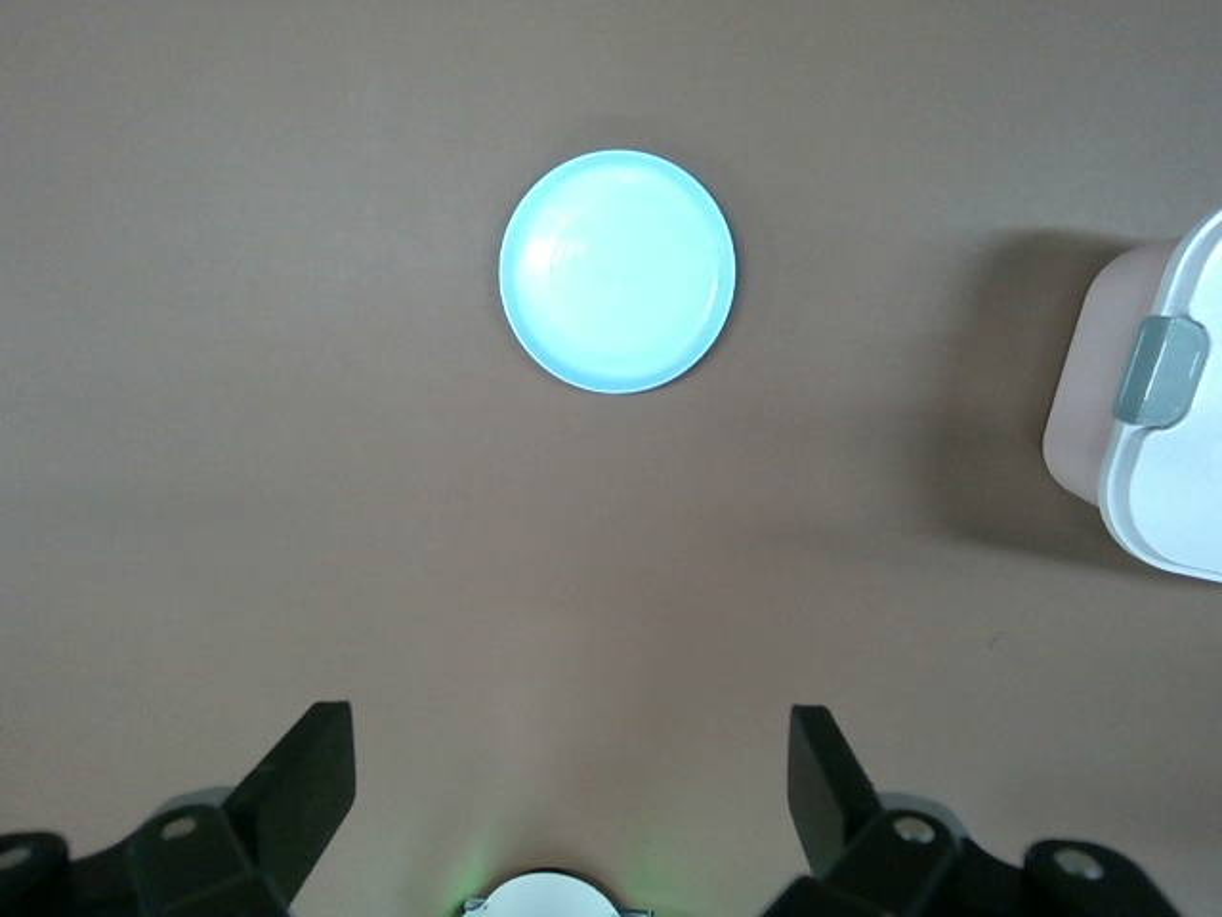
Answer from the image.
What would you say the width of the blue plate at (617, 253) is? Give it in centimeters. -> 18.4
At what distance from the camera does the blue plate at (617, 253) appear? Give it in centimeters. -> 58.5
